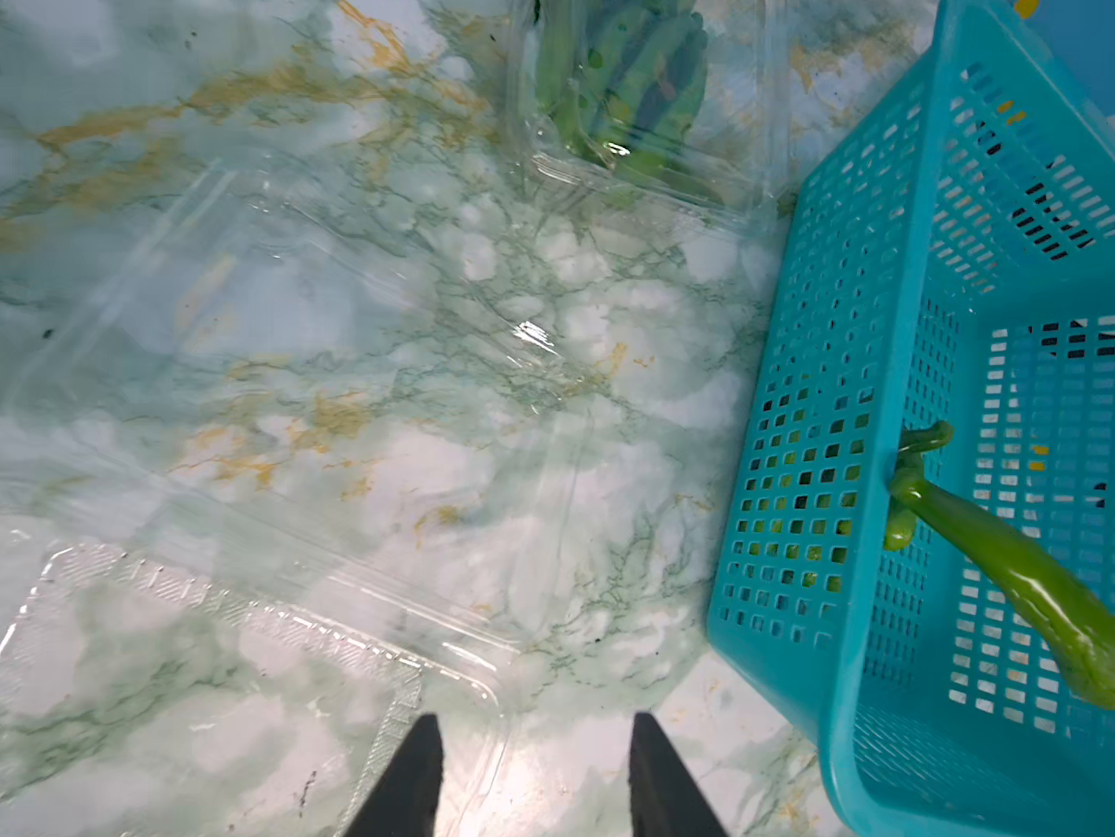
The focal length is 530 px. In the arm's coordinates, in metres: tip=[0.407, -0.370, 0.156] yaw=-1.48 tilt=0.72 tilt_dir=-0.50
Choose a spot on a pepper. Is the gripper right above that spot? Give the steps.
Pepper: pixel (1100, 660)
Spot straight below the gripper: (380, 613)
Offset right in the image ≈ 0.182 m
Offset up in the image ≈ -0.005 m
Image right, in the arm's axes = (cos(yaw), sin(yaw)) = (cos(-1.48), sin(-1.48)) = (0.091, -0.996)
Image up, in the arm's axes = (-sin(yaw), cos(yaw)) = (0.996, 0.091)
Move = offset right · image right + offset up · image up = 0.182 · (0.091, -0.996) + (-0.005) · (0.996, 0.091) = (0.012, -0.182) m
Target = tip + move = (0.407, -0.370) + (0.012, -0.182) = (0.419, -0.552) m
Distance to move = √(0.012² + (-0.182)²) = 0.182 m
Lined up (within 0.02 m)? 0.182 ≥ 0.02, so no
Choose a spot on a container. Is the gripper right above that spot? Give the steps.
Container: pixel (649, 86)
Spot straight below the gripper: (380, 613)
Offset right in the image ≈ 0.112 m
Offset up in the image ≈ 0.226 m
Image right, in the arm's axes = (cos(yaw), sin(yaw)) = (cos(-1.48), sin(-1.48)) = (0.091, -0.996)
Image up, in the arm's axes = (-sin(yaw), cos(yaw)) = (0.996, 0.091)
Move = offset right · image right + offset up · image up = 0.112 · (0.091, -0.996) + 0.226 · (0.996, 0.091) = (0.235, -0.091) m
Target = tip + move = (0.407, -0.370) + (0.235, -0.091) = (0.642, -0.461) m
Distance to move = √(0.235² + (-0.091)²) = 0.252 m
Lined up (within 0.02 m)? 0.252 ≥ 0.02, so no
